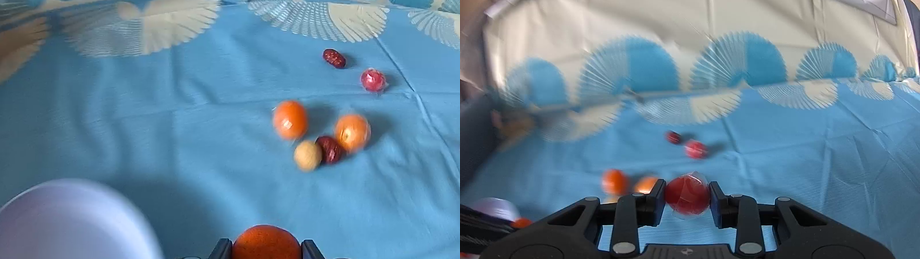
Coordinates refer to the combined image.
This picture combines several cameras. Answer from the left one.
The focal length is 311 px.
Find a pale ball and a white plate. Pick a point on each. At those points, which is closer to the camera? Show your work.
Pale ball: pixel (308, 156), depth ≈ 28.9 cm
White plate: pixel (61, 226), depth ≈ 22.6 cm
Comparison: 22.6 < 28.9
Closer to the camera: white plate
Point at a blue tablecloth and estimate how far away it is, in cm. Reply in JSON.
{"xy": [152, 127], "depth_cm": 30.9}
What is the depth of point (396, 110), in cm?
36.2
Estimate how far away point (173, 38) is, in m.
0.39
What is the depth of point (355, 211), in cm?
28.2
